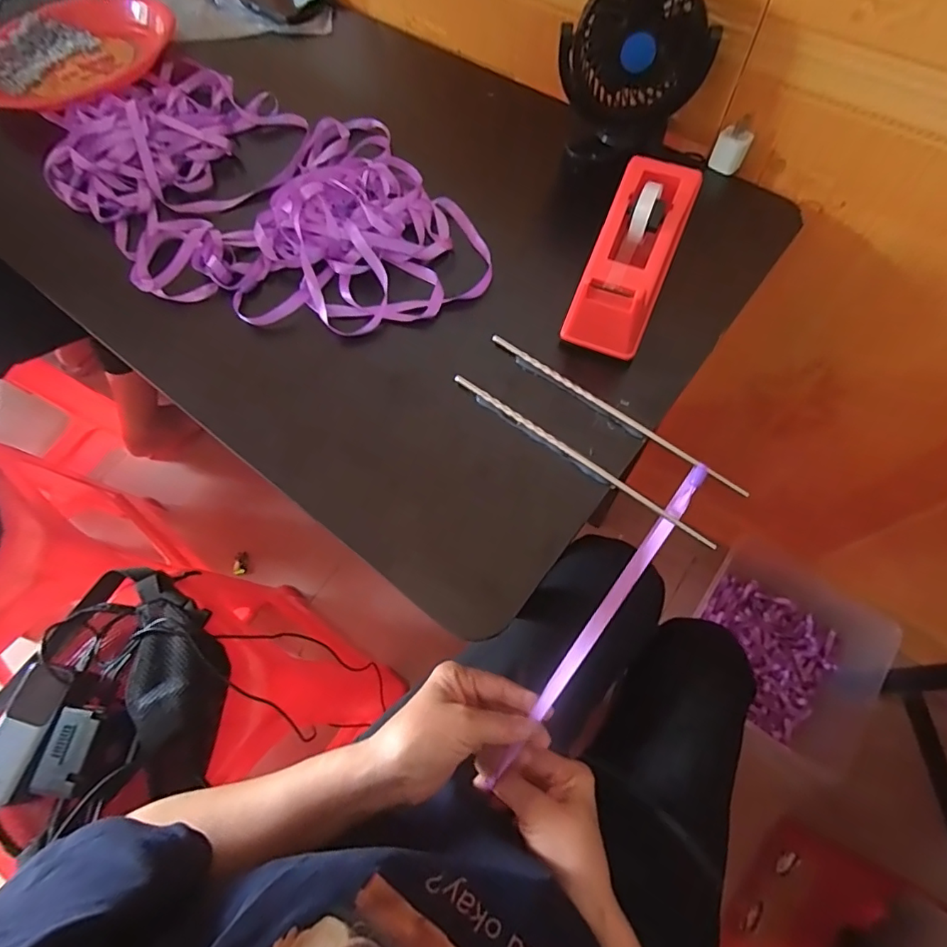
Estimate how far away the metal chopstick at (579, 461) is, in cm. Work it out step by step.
Opposite edges: (453, 377), (715, 549)
Physical span ≈ 23.0 cm
Apparent span = √((715 - 453)² + (549 - 377)²) = 313 px
Focal length ≈ 520 px
Distance = focal length · physical span / apparent span = 520 · 23.0 / 313 = 38.2 cm
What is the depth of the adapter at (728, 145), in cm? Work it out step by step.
Opposite edges: (748, 114), (720, 174)
Physical span ≈ 6.2 cm
Apparent span = √((748 - 720)² + (174 - 114)²) = 66 px
Distance = focal length · physical span / apparent span = 520 · 6.2 / 66 = 48.8 cm
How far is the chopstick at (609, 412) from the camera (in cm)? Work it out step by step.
Opposite edges: (490, 337), (748, 496)
Physical span ≈ 22.9 cm
Apparent span = √((748 - 490)² + (496 - 337)²) = 303 px
Distance = focal length · physical span / apparent span = 520 · 22.9 / 303 = 39.3 cm
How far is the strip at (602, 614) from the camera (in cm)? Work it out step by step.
Opposite edges: (708, 469), (478, 787)
Physical span ≈ 29.1 cm
Apparent span = √((708 - 478)² + (787 - 469)²) = 392 px
Distance = focal length · physical span / apparent span = 520 · 29.1 / 392 = 38.6 cm
